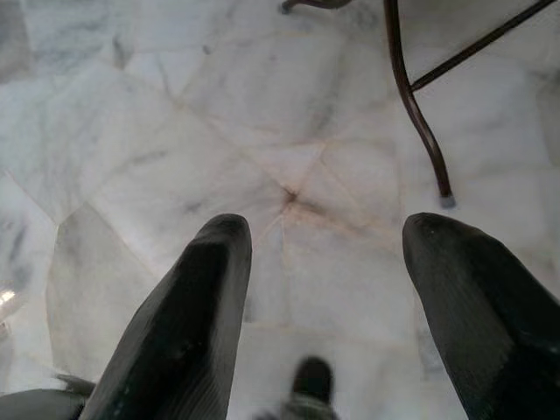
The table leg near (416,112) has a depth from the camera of 66 centimeters.
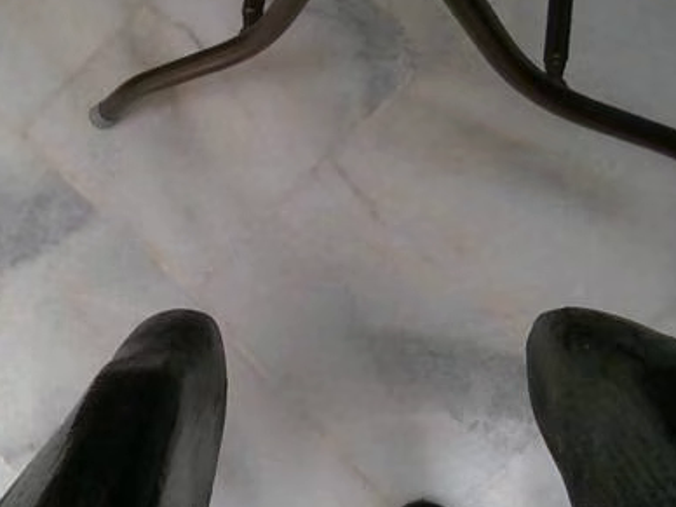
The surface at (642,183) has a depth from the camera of 68 centimeters.
